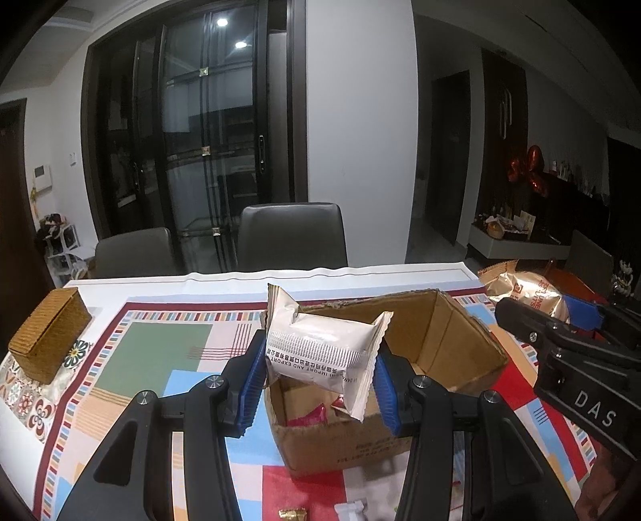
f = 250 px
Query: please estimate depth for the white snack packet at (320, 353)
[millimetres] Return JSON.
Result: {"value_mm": 94}
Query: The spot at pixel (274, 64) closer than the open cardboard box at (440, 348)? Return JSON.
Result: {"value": false}
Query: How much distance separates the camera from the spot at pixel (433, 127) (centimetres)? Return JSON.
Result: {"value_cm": 270.5}
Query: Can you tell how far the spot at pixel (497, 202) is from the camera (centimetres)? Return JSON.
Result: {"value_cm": 200.1}
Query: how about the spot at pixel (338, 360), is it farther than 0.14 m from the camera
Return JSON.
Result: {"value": false}
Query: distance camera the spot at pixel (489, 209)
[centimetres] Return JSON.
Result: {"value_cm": 205.2}
